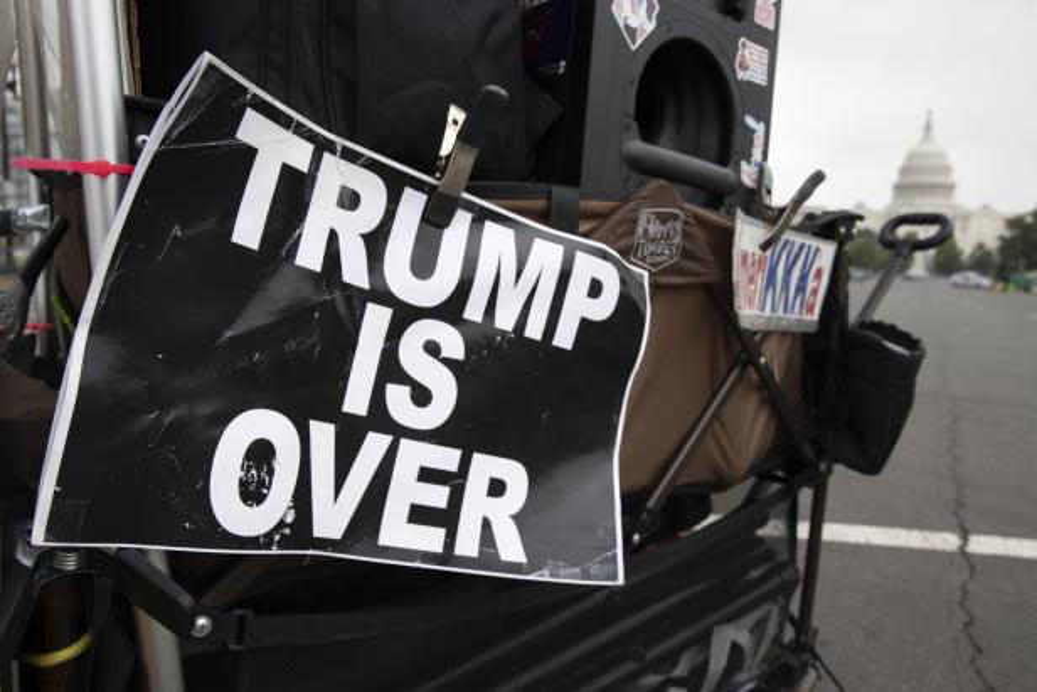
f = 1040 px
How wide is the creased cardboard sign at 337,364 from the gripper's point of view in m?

0.57 meters.

